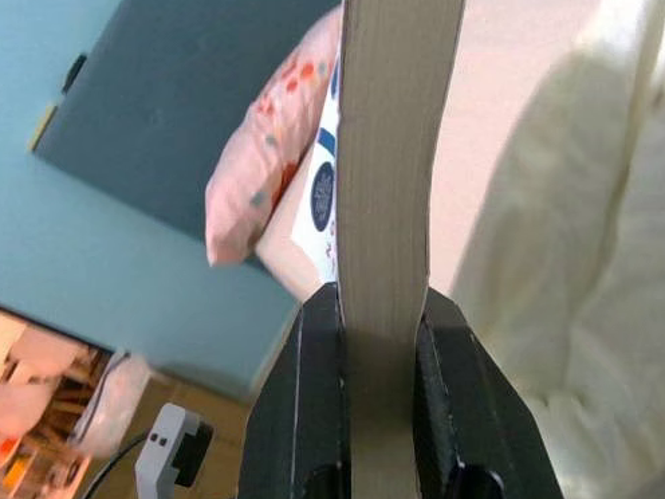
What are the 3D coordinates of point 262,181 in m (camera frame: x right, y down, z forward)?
(-0.133, -0.129, 1.023)

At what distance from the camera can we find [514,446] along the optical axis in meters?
0.068

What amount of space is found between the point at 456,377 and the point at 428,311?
0.049ft

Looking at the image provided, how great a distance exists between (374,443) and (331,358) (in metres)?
0.019

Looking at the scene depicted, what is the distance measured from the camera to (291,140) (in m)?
1.022

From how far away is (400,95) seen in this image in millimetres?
74

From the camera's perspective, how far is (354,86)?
7.4 cm

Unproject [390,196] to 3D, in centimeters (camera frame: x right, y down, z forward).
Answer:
(0.8, -0.8, 7.6)

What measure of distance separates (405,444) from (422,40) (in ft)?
0.198

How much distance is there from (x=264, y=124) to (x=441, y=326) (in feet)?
3.411

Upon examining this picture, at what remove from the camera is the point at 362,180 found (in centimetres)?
7.6

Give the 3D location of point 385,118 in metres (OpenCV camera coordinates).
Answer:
(0.007, -0.018, 0.074)

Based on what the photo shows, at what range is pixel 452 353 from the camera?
79 millimetres

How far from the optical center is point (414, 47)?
7.3cm

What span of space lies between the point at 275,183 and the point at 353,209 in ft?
3.146

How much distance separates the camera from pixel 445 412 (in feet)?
0.230

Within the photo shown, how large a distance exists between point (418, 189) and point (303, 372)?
0.098 ft

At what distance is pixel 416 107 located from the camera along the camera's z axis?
7.5 centimetres
